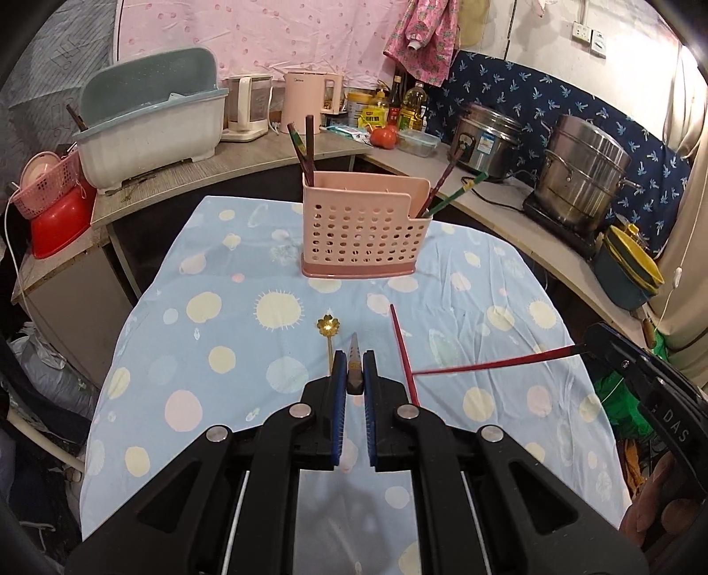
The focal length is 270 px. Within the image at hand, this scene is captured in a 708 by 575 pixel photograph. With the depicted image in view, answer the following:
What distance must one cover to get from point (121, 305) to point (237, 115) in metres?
0.63

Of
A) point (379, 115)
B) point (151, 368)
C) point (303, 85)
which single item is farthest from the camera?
point (379, 115)

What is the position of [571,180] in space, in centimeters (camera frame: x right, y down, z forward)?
(60.0, -29.6, 53.1)

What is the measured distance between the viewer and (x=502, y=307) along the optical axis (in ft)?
1.35

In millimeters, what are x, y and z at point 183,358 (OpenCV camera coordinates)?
(-204, 85, 271)

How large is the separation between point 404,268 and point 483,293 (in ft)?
0.48

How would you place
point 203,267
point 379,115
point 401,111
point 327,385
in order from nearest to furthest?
point 327,385 → point 203,267 → point 379,115 → point 401,111

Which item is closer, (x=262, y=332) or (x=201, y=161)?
(x=262, y=332)

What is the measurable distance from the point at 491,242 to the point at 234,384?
0.56 m

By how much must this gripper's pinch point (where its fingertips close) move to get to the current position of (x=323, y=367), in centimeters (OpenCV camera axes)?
(-3.6, 5.8, 17.4)

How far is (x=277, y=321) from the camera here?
1.114ft

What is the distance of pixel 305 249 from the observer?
0.38m

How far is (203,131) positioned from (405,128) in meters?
0.82

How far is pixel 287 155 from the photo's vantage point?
62.9 centimetres

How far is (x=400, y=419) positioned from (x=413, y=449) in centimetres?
1.0

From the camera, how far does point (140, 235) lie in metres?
0.54

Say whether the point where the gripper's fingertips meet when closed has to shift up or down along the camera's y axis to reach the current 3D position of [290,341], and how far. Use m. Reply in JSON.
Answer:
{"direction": "down", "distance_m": 0.032}

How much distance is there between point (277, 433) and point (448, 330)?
13.26 inches

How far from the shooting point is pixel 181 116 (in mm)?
429

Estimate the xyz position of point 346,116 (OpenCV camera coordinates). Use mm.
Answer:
(-33, -690, 947)

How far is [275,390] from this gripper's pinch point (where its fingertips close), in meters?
0.18

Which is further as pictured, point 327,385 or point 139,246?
point 139,246

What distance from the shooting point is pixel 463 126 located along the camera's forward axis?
0.80 m

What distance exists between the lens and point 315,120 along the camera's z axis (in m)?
0.79

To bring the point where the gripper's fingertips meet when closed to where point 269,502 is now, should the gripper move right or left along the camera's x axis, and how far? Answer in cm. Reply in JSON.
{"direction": "left", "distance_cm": 1.8}

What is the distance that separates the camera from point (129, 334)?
0.27 metres

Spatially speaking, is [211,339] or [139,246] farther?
[139,246]
